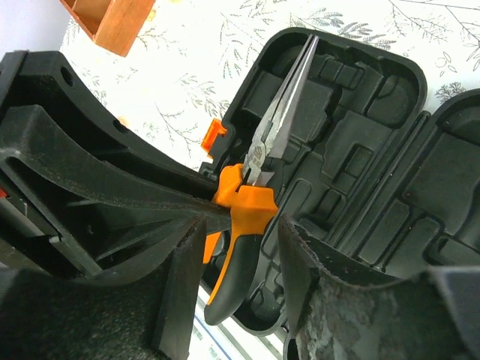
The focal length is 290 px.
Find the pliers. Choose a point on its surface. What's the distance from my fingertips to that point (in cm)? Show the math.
Where the fingertips would meet: at (241, 220), depth: about 14.9 cm
Pliers: at (242, 191), depth: about 14.7 cm
Forward = object depth - fingertip depth = 14.7 - 14.9 = -0.2 cm
Right of the fingertips: about 0.1 cm
Down from the fingertips: about -1.4 cm
Straight-line distance = sqrt(forward^2 + right^2 + down^2) = sqrt((-0.2)^2 + 0.1^2 + (-1.4)^2) = 1.4 cm
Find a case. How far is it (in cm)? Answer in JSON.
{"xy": [377, 174], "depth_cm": 20.9}
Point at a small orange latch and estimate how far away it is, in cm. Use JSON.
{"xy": [207, 140], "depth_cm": 32.2}
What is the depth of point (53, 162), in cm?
9.7
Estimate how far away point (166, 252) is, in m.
0.093
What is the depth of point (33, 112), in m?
0.095
